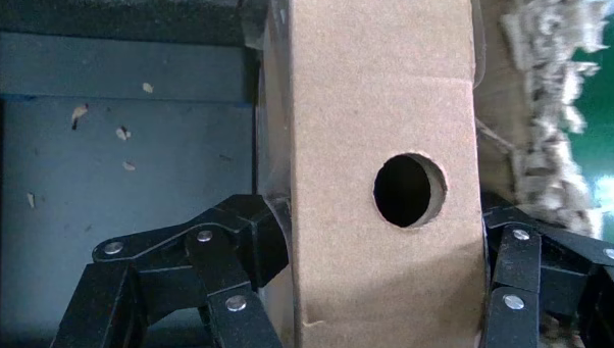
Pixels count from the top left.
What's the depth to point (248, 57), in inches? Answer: 13.2 in.
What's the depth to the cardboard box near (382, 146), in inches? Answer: 4.5 in.
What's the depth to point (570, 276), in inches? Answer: 4.1 in.
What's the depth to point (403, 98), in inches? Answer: 4.5 in.
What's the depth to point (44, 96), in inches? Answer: 12.3 in.
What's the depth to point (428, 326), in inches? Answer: 4.5 in.
